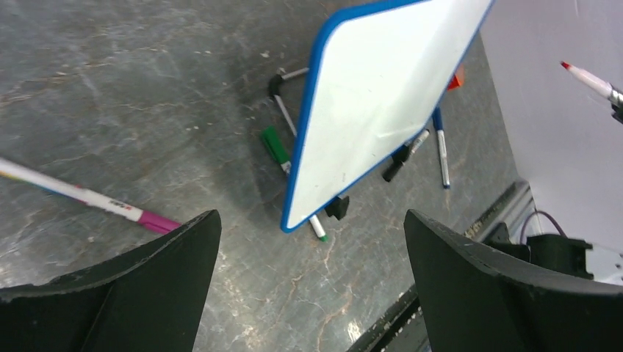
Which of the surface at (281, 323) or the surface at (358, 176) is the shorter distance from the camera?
surface at (281, 323)
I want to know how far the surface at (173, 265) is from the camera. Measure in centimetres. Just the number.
9.8
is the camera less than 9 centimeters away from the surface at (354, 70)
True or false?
false
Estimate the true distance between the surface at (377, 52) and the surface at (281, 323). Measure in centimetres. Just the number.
26.8
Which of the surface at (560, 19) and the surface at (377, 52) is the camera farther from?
surface at (560, 19)
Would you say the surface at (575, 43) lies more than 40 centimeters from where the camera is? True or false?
true
